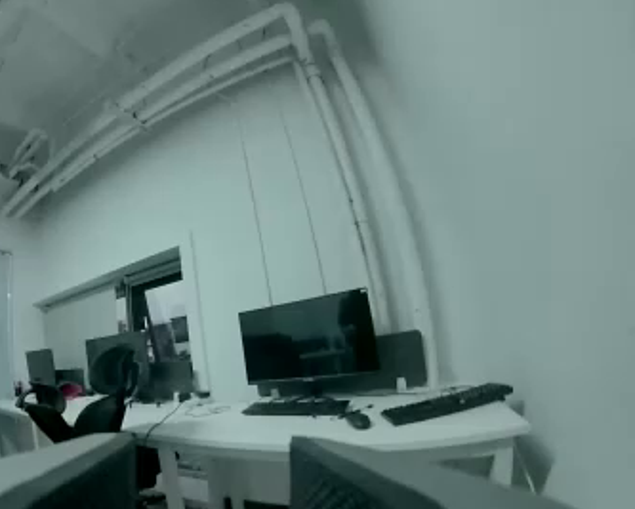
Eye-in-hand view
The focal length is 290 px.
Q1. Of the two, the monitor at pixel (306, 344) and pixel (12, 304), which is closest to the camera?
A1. monitor at pixel (306, 344)

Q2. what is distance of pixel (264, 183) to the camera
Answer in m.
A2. 1.76

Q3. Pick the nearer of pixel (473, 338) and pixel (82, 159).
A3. pixel (473, 338)

